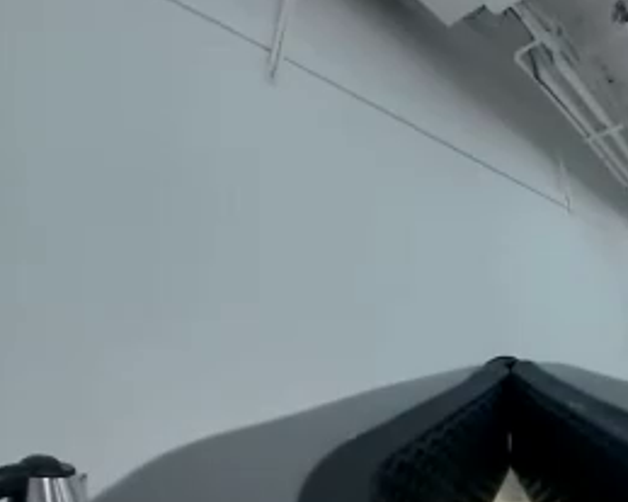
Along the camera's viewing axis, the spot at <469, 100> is 6.8 feet out.
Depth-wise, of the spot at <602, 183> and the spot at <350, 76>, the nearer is the spot at <350, 76>.
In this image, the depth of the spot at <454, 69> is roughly 6.8 feet.
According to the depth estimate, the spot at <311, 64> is 4.7 feet from the camera.
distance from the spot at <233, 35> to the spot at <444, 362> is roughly 4.6 feet
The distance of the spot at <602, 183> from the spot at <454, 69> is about 9.1 feet.
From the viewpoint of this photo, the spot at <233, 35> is 4.1 feet away.
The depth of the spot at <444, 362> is 4.4 feet.
